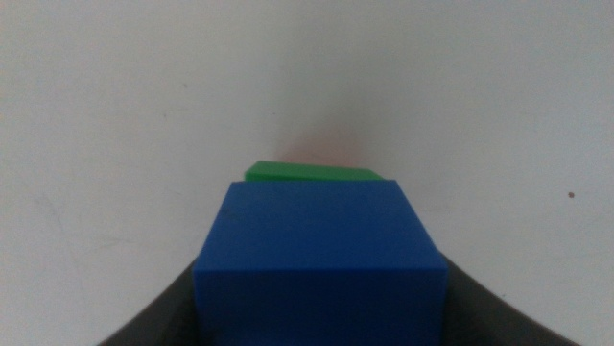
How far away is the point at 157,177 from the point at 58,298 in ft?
0.295

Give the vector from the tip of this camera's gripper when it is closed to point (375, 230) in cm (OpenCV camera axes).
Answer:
(1.5, -1.5, 0.1)

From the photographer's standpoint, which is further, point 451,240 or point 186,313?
point 451,240

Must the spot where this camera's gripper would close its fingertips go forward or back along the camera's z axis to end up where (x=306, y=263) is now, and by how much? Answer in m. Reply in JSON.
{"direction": "back", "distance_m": 0.017}

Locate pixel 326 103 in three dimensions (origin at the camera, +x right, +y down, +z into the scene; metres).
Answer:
(0.011, -0.040, 0.246)

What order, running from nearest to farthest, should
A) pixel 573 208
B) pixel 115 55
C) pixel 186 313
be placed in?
pixel 186 313 < pixel 115 55 < pixel 573 208

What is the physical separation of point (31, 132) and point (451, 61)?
0.237m

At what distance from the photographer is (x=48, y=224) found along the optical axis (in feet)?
0.799

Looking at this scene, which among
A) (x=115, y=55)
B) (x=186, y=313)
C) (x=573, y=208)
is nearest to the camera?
(x=186, y=313)

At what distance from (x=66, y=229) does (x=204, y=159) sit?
0.086 metres

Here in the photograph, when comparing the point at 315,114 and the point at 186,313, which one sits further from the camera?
the point at 315,114

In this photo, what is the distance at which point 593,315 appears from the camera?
0.265 meters

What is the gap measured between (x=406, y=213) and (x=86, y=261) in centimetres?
19.6

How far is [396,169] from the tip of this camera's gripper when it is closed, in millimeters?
145

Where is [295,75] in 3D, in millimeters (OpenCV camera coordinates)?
(-6, -55, 244)

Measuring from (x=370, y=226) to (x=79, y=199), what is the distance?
0.188 meters

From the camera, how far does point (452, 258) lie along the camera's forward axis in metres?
0.258

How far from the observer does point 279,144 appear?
0.247m

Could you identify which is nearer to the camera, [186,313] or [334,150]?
[186,313]

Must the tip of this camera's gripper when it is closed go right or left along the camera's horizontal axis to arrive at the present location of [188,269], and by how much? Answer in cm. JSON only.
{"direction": "left", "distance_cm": 3.5}

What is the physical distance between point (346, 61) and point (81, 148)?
6.10 inches

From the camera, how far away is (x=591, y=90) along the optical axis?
0.834 feet

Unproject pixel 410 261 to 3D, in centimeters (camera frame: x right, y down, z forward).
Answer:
(2.5, 2.1, 10.4)

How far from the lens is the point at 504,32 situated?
0.816 ft

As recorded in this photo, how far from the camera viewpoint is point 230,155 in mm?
245

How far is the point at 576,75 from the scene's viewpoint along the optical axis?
253mm

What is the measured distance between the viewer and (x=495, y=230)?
0.258 metres
